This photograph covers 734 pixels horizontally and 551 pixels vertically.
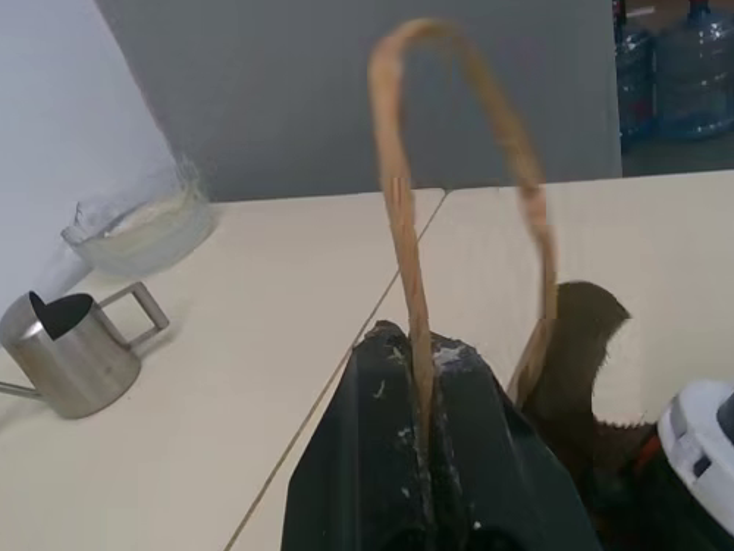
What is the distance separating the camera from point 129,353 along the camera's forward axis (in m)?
0.46

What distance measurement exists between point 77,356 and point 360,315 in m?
0.21

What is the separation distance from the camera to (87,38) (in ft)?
2.27

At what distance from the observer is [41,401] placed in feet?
1.53

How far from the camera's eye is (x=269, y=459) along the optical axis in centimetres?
34.0

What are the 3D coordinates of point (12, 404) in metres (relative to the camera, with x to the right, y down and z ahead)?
(-0.301, 0.110, 0.476)

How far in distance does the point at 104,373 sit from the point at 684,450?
398 millimetres

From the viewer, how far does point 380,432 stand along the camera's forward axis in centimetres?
6.4

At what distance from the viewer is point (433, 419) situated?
0.07m

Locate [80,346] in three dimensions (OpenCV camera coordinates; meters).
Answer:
(-0.209, 0.052, 0.413)

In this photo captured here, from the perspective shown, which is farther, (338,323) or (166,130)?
(166,130)

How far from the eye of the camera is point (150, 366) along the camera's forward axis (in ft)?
1.51

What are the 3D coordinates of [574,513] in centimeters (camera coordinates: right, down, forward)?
(2.2, 2.5, 6.0)

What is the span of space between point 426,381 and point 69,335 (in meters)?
0.40

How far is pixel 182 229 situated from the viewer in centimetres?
61.7

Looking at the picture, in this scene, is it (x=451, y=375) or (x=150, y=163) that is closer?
(x=451, y=375)

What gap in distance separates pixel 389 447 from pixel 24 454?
0.45 m

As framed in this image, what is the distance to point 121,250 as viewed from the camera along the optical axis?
0.58m

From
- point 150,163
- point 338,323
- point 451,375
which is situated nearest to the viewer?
point 451,375

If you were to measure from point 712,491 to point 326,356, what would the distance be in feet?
0.95

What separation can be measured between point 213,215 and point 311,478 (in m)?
0.66

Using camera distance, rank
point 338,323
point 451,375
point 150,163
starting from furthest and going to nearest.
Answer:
point 150,163
point 338,323
point 451,375

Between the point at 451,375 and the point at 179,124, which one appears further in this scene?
the point at 179,124
